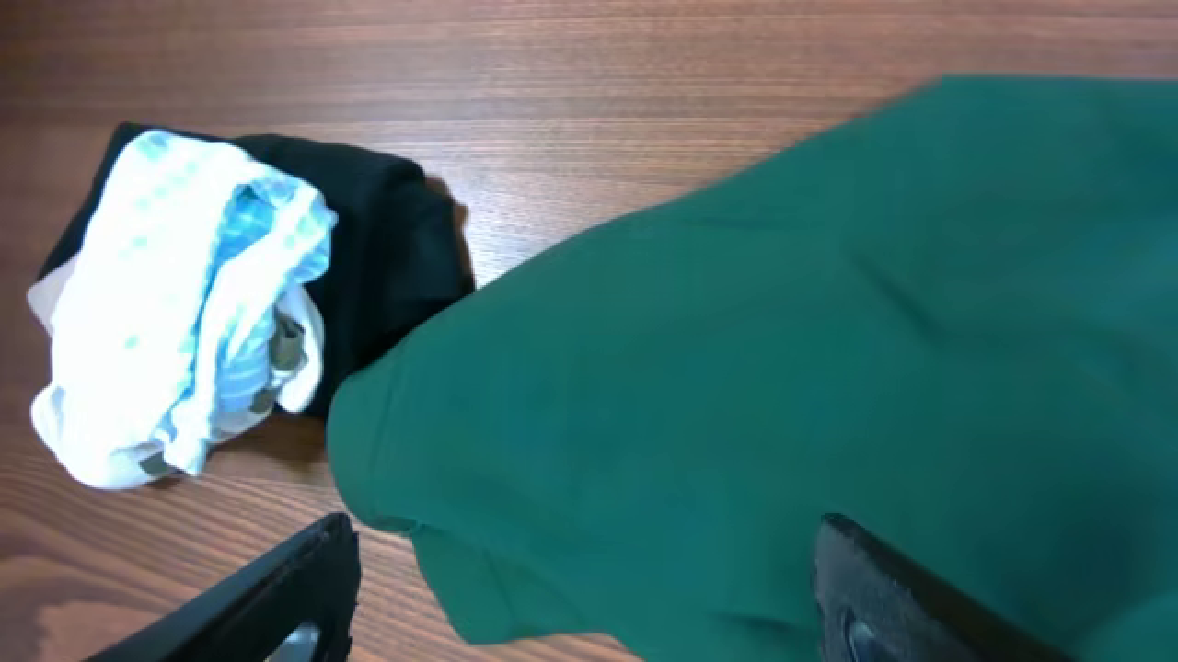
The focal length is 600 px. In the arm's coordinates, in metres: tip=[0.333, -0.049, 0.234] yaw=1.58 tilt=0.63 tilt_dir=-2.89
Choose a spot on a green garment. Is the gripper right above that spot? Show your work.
Green garment: at (860, 339)
Where the gripper would land: (661, 463)
Offset right in the picture ≈ 0.099 m
Offset up in the picture ≈ 0.062 m
Picture right, in the arm's axes = (cos(yaw), sin(yaw)) = (cos(1.58), sin(1.58)) = (-0.009, 1.000)
Picture up, in the arm's axes = (-sin(yaw), cos(yaw)) = (-1.000, -0.009)
Move = offset right * picture right + offset up * picture up = 0.099 * (-0.009, 1.000) + 0.062 * (-1.000, -0.009) = (-0.063, 0.098) m
Target = tip + move = (0.333, -0.049) + (-0.063, 0.098) = (0.270, 0.049) m
Distance to move = sqrt((-0.063)^2 + 0.098^2) = 0.117 m
Lined up (within 0.02 m)? 0.117 >= 0.02, so no
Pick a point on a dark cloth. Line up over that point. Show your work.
Dark cloth: at (394, 278)
Where the gripper would land: (661, 463)
Offset right in the picture ≈ -0.150 m
Offset up in the picture ≈ 0.100 m
Picture right, in the arm's axes = (cos(yaw), sin(yaw)) = (cos(1.58), sin(1.58)) = (-0.009, 1.000)
Picture up, in the arm's axes = (-sin(yaw), cos(yaw)) = (-1.000, -0.009)
Move = offset right * picture right + offset up * picture up = -0.150 * (-0.009, 1.000) + 0.100 * (-1.000, -0.009) = (-0.099, -0.151) m
Target = tip + move = (0.333, -0.049) + (-0.099, -0.151) = (0.234, -0.200) m
Distance to move = sqrt((-0.099)^2 + (-0.151)^2) = 0.181 m
Lined up before moving (within 0.02 m)? 0.181 >= 0.02, so no
